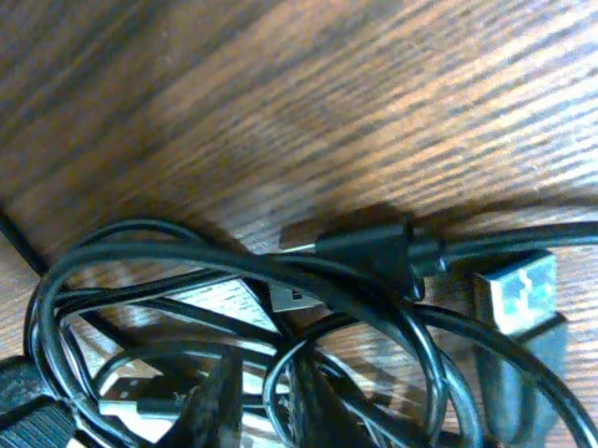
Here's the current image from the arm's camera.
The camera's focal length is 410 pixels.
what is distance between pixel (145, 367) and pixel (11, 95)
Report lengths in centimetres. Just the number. 9
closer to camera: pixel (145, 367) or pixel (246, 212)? pixel (246, 212)
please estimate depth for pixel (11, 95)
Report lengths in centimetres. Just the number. 9
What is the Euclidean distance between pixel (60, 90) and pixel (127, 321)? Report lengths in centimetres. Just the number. 7
